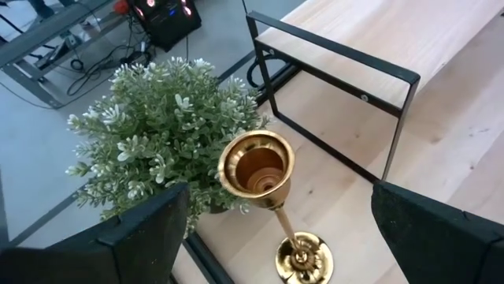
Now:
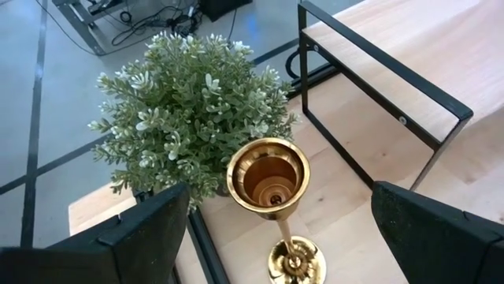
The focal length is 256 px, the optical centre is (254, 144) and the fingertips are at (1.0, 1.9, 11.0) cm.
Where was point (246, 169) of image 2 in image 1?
[236, 163]
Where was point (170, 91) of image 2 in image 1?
[143, 119]
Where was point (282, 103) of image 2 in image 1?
[253, 108]
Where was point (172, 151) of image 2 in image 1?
[159, 174]
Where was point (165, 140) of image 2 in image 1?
[149, 166]
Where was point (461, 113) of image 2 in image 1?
[410, 78]
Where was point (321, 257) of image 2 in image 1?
[325, 247]
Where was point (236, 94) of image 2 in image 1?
[208, 108]
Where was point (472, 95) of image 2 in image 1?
[415, 63]
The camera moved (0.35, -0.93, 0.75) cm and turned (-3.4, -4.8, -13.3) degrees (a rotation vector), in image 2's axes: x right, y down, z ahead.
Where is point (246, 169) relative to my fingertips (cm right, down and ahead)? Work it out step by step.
Match in image 1: (236, 163)
Lens distortion: small
Without the rotation = (236, 163) rotated by (3.4, 4.8, 13.3) degrees = (255, 146)
Shift in y = 146 - 169 = -23 px
Pixels from centre = 146 - 144 = 2 px
Depth = (focal length * move down - pixels from centre * move ahead) / shift = (256 * (-0.93) - 2 * 0.75) / (-23) = (-238.08 - 1.5) / (-23) = -239.58 / (-23) = 10.4 cm
Right of the camera = (x - centre x) * depth / focal length = (246 - 254) * 10.4 / 256 = -0.3 cm
Down from the camera = (y - centre y) * depth / focal length = (169 - 144) * 10.4 / 256 = 1.0 cm
From the fingertips = (right, down, depth) - fingertips = (-0.3, 1.0, 10.4) - (1.0, 1.9, 11.0) = (-1.3, -0.9, -0.6) cm
Between the fingers? maybe
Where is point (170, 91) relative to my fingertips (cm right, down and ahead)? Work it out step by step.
Match in image 1: (143, 119)
Lens distortion: small
Without the rotation = (143, 119) rotated by (3.4, 4.8, 13.3) degrees = (177, 83)
Shift in y = 83 - 91 = -8 px, too small to triangulate
Depth: about 22.8 cm
Right of the camera = (x - centre x) * depth / focal length = (170 - 254) * 22.8 / 256 = -7.5 cm
Down from the camera = (y - centre y) * depth / focal length = (91 - 144) * 22.8 / 256 = -4.7 cm
From the fingertips = (right, down, depth) - fingertips = (-7.5, -4.7, 22.8) - (1.0, 1.9, 11.0) = (-8.5, -6.6, 11.8) cm
Between the fingers? no
